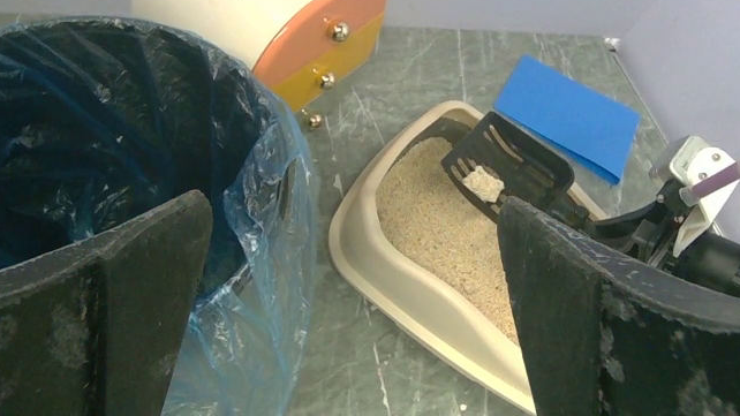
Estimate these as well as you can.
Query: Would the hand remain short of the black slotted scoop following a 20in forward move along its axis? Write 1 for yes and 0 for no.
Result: 0
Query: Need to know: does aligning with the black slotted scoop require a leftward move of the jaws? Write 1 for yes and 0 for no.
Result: 0
